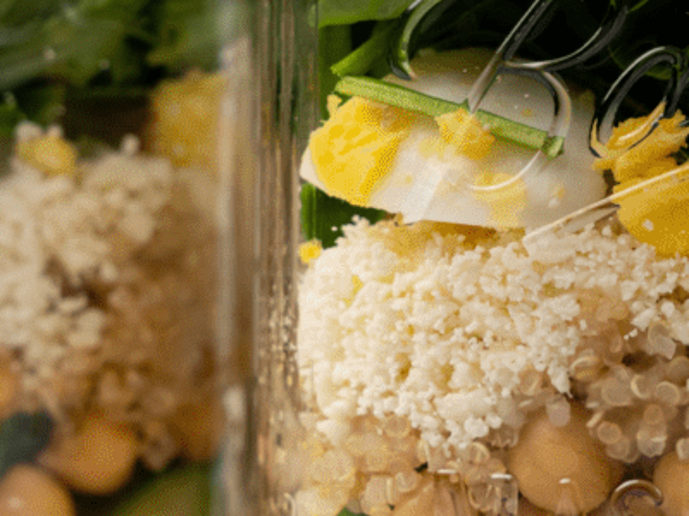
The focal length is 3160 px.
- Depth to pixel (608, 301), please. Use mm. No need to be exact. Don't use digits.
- three hundred thirty-three millimetres
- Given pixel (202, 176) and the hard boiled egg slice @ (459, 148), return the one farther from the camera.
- pixel (202, 176)
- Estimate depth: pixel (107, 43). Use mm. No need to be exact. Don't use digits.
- three hundred ninety-one millimetres
